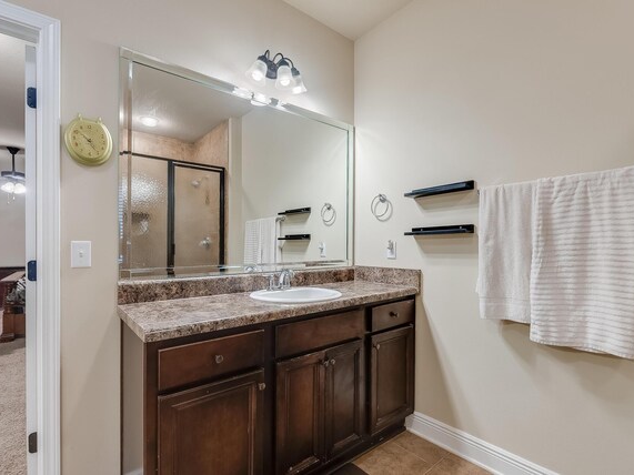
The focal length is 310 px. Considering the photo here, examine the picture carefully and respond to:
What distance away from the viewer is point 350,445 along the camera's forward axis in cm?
161

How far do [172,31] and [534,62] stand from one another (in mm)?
1819

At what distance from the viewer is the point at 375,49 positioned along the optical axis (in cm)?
231

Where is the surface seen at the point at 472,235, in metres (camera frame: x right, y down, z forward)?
(0.86, -0.01, 1.76)

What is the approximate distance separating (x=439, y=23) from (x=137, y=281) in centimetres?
226

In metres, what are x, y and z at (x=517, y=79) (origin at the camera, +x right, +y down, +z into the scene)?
(1.02, -0.81, 1.61)

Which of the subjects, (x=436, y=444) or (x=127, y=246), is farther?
(x=436, y=444)

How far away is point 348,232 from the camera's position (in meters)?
2.42

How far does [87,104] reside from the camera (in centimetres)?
134

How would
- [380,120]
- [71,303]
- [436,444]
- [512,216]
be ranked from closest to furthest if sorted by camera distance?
1. [71,303]
2. [512,216]
3. [436,444]
4. [380,120]

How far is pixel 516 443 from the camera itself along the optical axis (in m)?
1.58

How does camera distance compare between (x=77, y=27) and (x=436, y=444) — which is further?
(x=436, y=444)

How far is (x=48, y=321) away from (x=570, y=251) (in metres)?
2.21

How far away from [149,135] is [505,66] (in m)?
1.88

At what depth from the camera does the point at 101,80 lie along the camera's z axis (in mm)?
1377

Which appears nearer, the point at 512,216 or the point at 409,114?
the point at 512,216

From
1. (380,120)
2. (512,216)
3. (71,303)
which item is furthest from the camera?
(380,120)

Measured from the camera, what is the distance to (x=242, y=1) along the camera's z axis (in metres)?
1.84

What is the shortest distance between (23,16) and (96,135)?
0.50 metres

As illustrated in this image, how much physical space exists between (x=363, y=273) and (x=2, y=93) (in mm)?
3528

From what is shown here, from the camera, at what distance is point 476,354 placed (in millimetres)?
1743

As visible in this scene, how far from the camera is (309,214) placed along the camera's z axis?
230cm

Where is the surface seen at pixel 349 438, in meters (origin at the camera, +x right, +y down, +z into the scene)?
(0.16, 1.04, 1.61)
